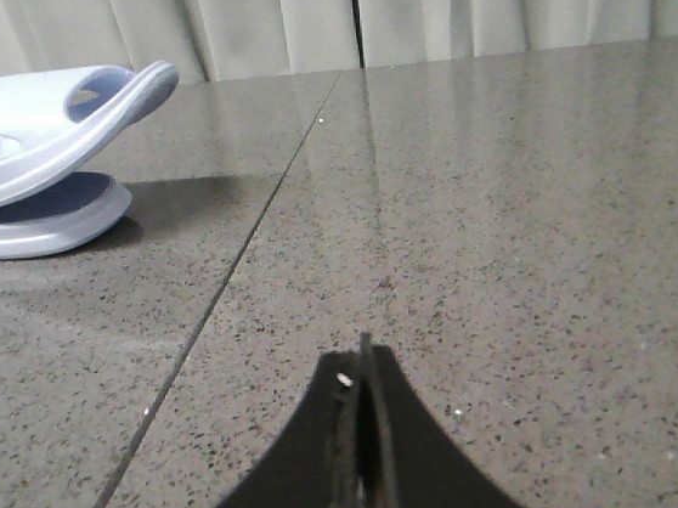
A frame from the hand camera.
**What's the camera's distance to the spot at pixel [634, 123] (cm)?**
43.7

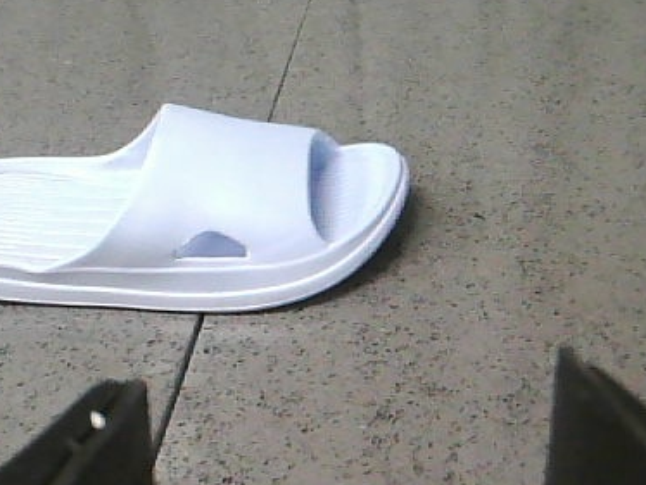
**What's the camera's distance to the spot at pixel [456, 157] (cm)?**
46.7

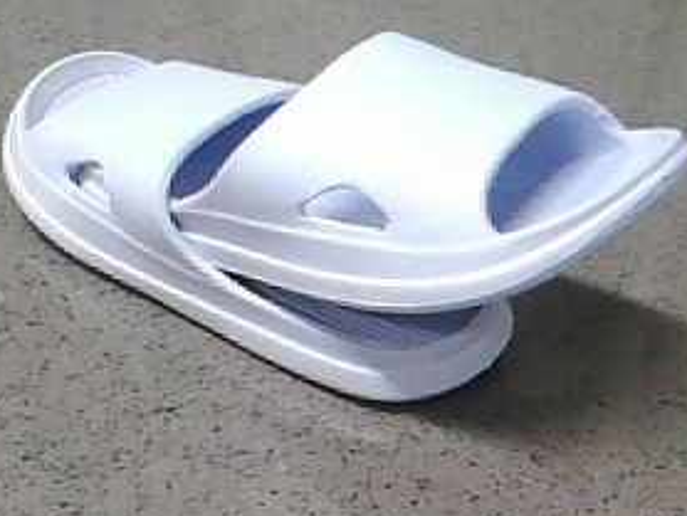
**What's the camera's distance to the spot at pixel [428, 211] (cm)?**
36.2

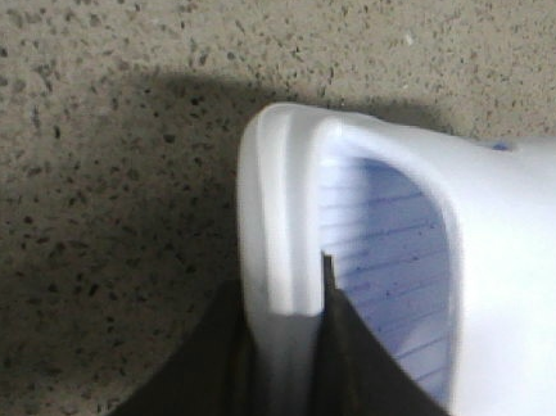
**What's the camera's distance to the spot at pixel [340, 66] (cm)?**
19.6

